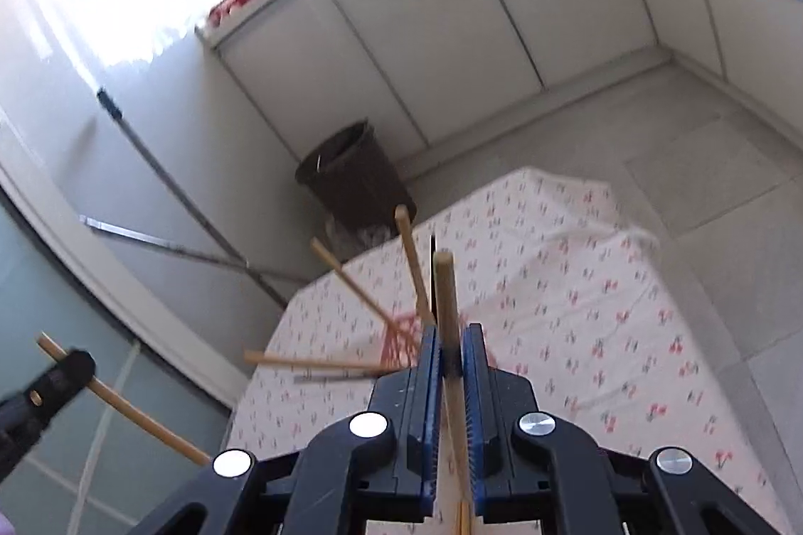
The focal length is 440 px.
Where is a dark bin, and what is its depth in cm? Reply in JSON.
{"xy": [347, 172], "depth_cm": 108.9}
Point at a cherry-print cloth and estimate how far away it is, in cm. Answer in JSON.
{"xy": [565, 290], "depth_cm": 46.4}
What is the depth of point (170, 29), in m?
0.945
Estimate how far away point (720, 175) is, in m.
0.796
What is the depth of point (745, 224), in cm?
68.2
